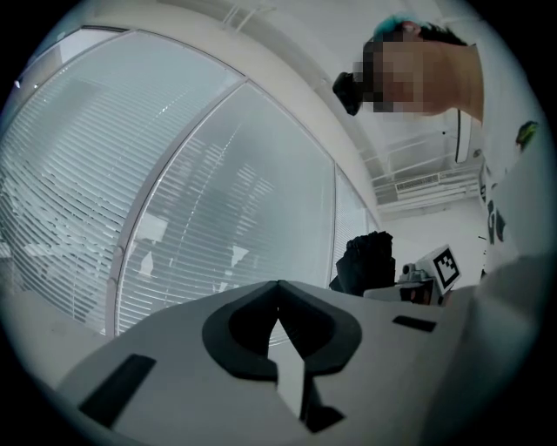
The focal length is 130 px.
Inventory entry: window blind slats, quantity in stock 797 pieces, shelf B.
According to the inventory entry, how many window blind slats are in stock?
797 pieces

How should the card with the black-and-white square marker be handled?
By its edges, without covering the pattern.

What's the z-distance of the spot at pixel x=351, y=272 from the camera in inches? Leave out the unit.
8.3

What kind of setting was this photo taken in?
It is a bright indoor room with large glass panels and blinds.

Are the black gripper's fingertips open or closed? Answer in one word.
Closed

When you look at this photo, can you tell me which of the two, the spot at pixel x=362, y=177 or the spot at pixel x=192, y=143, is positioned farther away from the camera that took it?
spot at pixel x=362, y=177

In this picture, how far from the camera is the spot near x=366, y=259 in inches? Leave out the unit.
7.8

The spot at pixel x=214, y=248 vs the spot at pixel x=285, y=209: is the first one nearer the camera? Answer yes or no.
yes

